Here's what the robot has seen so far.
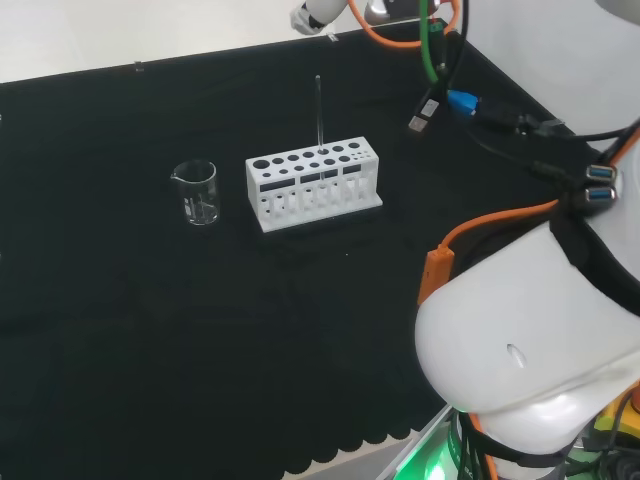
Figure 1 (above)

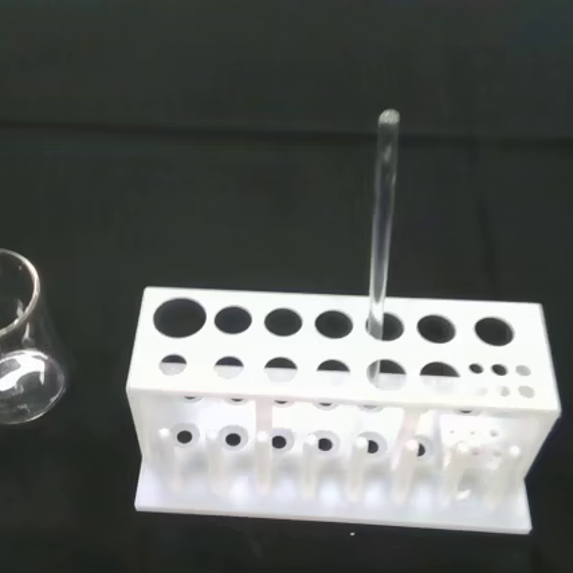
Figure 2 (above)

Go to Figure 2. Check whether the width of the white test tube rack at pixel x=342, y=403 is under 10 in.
Yes
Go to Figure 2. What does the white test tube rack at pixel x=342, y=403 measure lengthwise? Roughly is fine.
9 in
